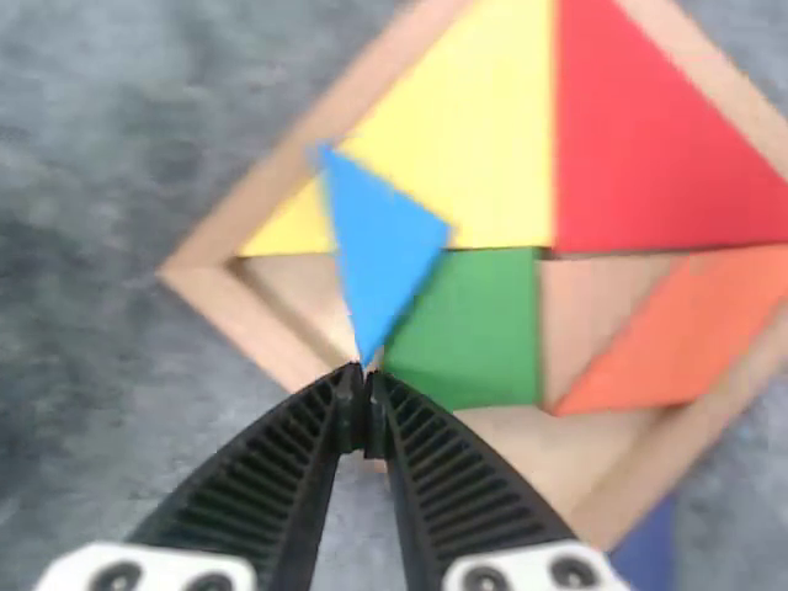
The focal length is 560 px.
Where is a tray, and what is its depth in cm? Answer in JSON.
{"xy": [197, 273], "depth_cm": 12.3}
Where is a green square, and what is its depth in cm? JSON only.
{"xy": [475, 325], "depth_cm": 12.8}
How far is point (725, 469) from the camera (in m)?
0.141
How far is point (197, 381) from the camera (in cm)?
13.3
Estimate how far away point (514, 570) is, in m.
0.074
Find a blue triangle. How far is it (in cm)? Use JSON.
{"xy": [382, 239], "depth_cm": 12.4}
